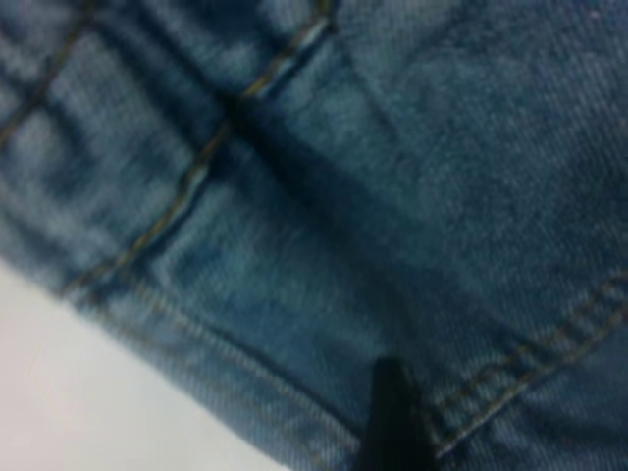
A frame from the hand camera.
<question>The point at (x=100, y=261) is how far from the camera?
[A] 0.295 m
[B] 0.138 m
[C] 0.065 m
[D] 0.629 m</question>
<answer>[B]</answer>
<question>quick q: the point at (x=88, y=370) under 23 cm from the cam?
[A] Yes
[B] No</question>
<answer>[A]</answer>
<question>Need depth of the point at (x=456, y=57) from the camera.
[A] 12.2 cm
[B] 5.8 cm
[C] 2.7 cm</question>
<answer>[A]</answer>
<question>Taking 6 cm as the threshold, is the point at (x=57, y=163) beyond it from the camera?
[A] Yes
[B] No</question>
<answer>[A]</answer>
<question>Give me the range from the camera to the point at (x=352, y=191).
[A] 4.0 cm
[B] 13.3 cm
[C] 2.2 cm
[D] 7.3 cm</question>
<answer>[B]</answer>
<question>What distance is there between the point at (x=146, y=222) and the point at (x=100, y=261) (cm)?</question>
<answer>1.5 cm</answer>
